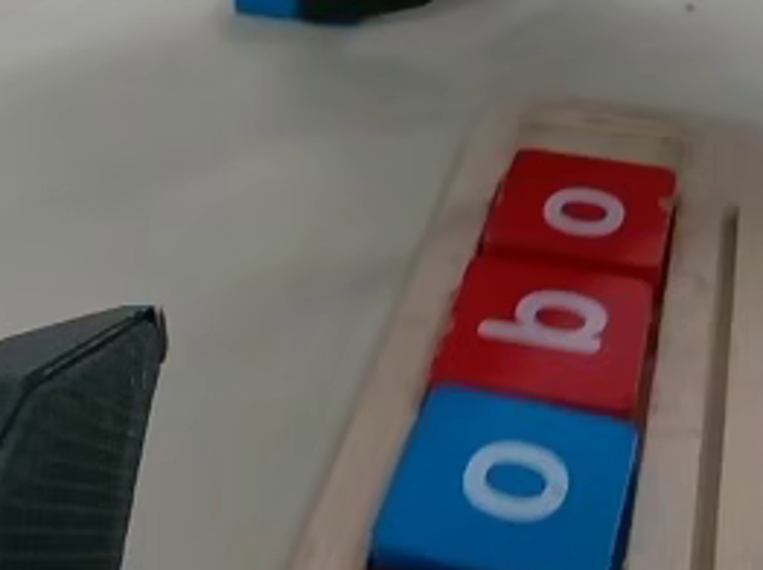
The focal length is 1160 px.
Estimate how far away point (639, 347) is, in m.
0.16
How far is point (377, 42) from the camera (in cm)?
25.4
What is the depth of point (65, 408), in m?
0.08
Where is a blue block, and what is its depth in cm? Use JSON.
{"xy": [508, 495], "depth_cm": 14.1}
